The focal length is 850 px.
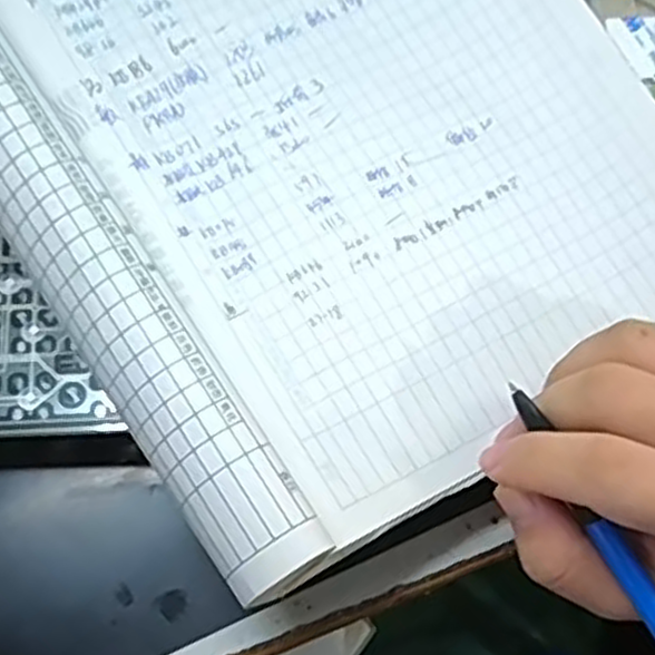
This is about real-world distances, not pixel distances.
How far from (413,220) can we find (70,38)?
0.484 feet

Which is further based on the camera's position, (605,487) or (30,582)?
(30,582)

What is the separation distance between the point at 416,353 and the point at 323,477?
0.056 m

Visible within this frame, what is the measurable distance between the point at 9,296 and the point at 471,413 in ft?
0.563

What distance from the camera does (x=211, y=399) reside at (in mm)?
258

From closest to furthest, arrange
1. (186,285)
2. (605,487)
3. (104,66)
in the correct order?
1. (605,487)
2. (186,285)
3. (104,66)

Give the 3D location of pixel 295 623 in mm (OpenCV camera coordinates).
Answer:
(-11, 106, 291)

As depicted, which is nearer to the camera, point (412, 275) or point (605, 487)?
point (605, 487)

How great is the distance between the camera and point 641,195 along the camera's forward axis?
0.315 meters

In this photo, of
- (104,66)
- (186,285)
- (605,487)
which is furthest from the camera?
(104,66)

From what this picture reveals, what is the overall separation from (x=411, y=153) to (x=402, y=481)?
4.86 inches

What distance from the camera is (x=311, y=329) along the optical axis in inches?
11.56

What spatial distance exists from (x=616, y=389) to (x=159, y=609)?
0.574 ft

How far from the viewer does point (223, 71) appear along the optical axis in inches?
13.27

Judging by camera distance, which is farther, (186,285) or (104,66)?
(104,66)

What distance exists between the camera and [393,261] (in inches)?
12.02

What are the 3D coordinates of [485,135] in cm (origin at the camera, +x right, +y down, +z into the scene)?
(5.9, -6.9, 32.7)

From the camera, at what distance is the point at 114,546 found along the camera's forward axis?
304 mm

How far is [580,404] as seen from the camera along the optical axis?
24.4 cm

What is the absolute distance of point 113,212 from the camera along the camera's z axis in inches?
11.30

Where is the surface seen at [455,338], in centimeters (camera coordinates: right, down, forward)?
(4.5, 0.5, 29.6)

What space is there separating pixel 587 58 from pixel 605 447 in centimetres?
17.0

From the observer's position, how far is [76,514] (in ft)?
1.015
